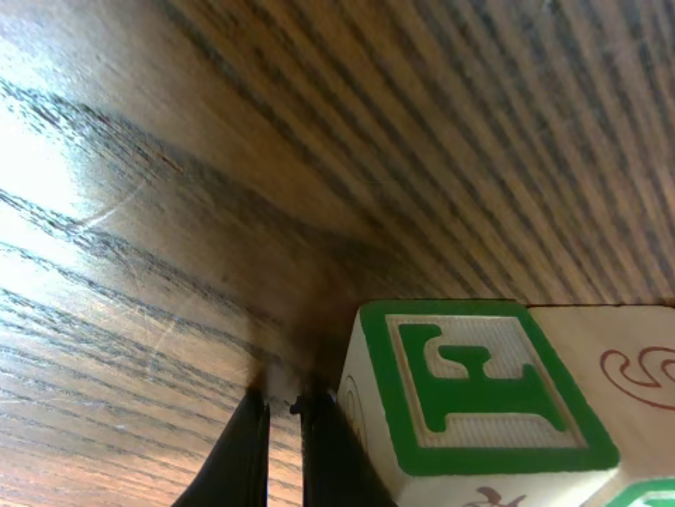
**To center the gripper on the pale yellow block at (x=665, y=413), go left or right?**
Right.

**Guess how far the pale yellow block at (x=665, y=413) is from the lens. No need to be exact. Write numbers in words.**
Seven centimetres.

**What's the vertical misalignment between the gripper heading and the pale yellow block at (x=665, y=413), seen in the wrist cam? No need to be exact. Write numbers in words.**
Up by two centimetres.

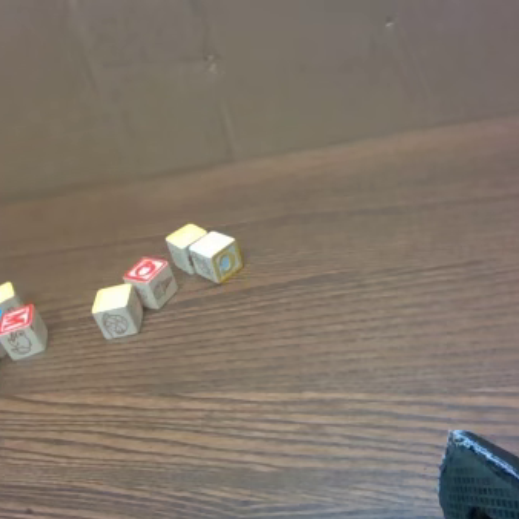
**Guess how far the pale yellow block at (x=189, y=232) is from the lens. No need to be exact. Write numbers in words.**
Forty-five centimetres.

